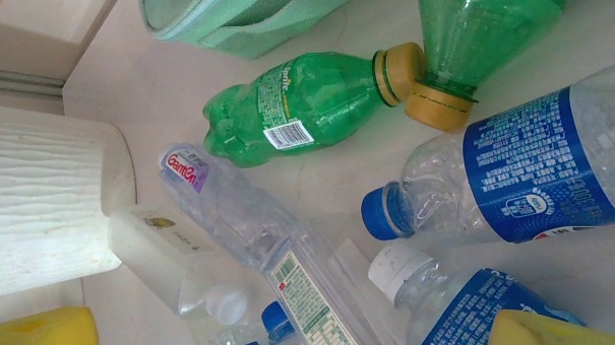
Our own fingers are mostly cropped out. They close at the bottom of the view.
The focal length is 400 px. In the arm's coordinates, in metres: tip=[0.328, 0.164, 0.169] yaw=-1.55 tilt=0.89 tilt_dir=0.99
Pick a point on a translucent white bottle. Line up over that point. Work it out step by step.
Translucent white bottle: pixel (169, 261)
Going straight down, the gripper lands at: (510, 251)
Offset right in the picture ≈ -0.256 m
Offset up in the picture ≈ -0.035 m
Picture right, in the arm's axes = (cos(yaw), sin(yaw)) = (cos(-1.55), sin(-1.55)) = (0.021, -1.000)
Picture up, in the arm's axes = (-sin(yaw), cos(yaw)) = (1.000, 0.021)
Move = offset right × picture right + offset up × picture up = -0.256 × (0.021, -1.000) + (-0.035) × (1.000, 0.021) = (-0.040, 0.255) m
New position = tip + move = (0.328, 0.164) + (-0.040, 0.255) = (0.288, 0.419) m
Distance to move = √((-0.040)² + 0.255²) = 0.258 m
Lined up before moving (within 0.02 m)? 0.258 ≥ 0.02, so no
